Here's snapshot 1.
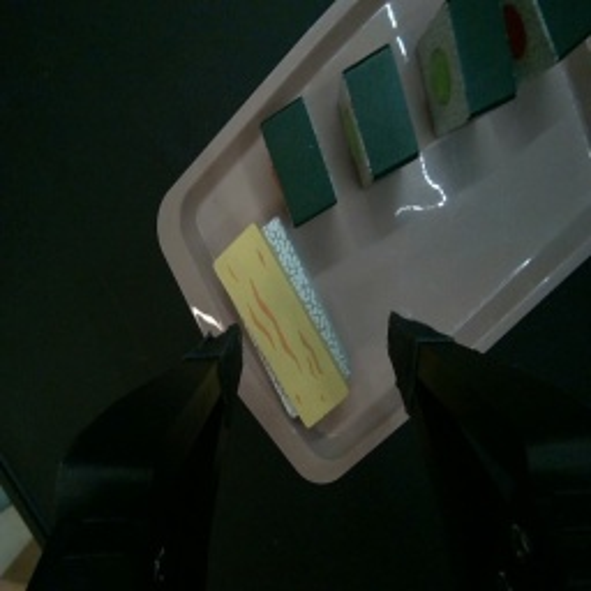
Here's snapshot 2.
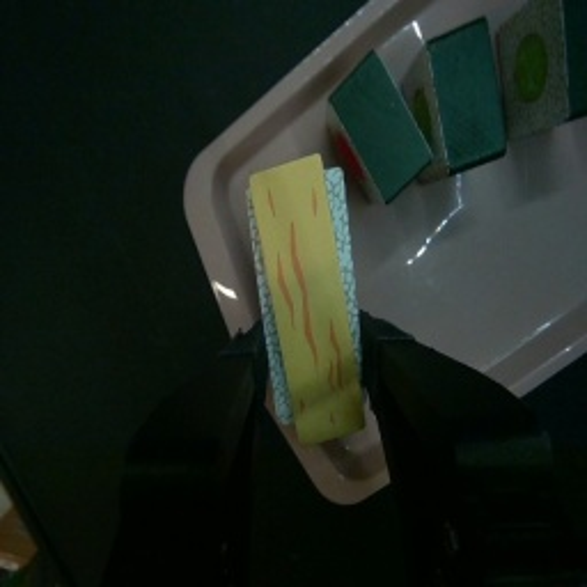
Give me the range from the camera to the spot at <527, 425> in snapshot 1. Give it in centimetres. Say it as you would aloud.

seven centimetres

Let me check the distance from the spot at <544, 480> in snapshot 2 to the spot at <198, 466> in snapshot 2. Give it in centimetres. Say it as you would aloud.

seven centimetres

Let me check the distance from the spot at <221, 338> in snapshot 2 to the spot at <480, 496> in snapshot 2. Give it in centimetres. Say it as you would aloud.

fourteen centimetres

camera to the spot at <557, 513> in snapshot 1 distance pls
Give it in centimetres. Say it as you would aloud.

seven centimetres

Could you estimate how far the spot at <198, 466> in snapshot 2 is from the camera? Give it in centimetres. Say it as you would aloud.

seven centimetres

